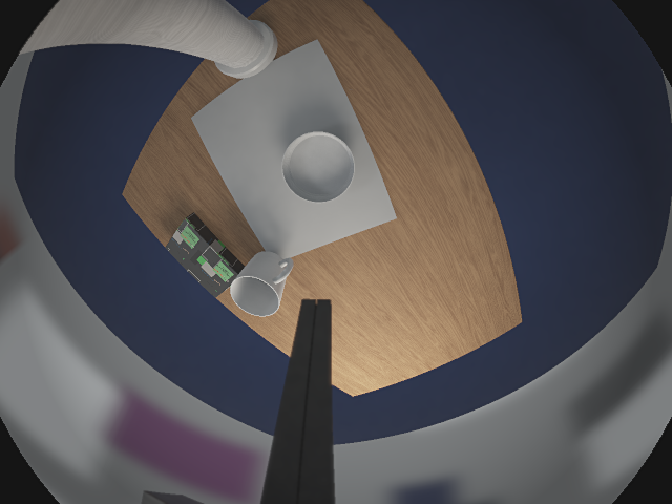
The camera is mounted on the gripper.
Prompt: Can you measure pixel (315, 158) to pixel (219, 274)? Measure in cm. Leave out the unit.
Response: 26

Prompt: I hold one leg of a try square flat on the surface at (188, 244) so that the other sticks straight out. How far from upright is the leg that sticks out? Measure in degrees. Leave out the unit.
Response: 0

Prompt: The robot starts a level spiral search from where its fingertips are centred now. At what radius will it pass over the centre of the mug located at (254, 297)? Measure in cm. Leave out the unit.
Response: 20

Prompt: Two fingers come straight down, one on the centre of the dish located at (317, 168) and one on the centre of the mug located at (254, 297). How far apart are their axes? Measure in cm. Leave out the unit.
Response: 20

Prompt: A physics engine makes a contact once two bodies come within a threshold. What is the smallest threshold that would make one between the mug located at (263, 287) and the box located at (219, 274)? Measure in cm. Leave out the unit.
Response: 1

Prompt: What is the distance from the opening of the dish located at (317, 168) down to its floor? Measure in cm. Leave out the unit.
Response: 2

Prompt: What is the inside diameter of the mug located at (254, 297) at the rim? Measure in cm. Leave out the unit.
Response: 8

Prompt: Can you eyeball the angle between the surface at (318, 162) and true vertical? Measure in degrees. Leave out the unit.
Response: 90

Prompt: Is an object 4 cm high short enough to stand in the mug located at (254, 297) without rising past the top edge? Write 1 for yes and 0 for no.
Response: 1

